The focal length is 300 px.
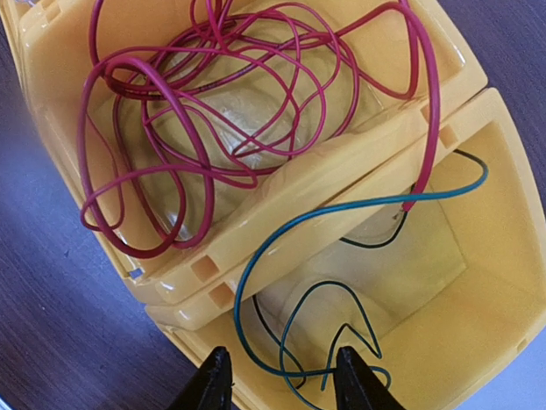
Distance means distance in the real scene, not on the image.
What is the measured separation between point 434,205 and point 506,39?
158mm

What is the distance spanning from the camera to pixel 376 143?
8.6 centimetres

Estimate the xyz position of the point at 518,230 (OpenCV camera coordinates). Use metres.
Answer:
(0.111, 0.012, 0.102)

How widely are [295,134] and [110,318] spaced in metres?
0.164

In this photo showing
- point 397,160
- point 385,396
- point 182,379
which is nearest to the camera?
point 385,396

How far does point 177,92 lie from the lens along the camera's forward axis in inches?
5.61

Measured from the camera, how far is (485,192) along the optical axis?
11.4cm

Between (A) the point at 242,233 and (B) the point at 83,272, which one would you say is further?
(B) the point at 83,272

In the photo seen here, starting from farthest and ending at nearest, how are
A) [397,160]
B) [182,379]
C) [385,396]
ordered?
[182,379], [397,160], [385,396]

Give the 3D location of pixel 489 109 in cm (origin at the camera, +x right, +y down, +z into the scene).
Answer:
(7.9, -3.5, 8.5)

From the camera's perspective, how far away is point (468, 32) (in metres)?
0.158

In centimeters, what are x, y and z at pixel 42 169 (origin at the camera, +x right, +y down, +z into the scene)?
(-15.4, -2.4, 15.6)

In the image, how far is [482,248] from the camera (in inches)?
5.58

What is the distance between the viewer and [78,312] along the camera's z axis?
16.6 centimetres

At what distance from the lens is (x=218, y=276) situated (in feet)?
0.284

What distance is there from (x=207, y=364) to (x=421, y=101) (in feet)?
0.353

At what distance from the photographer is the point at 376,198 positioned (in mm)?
85

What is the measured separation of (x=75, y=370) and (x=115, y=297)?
0.283 ft

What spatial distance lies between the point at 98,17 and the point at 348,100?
0.132 meters

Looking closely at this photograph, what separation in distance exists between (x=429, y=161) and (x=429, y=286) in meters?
0.127

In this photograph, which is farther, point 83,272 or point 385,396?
point 83,272

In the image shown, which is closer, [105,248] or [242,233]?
[242,233]

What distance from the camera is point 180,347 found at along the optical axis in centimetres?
13.4
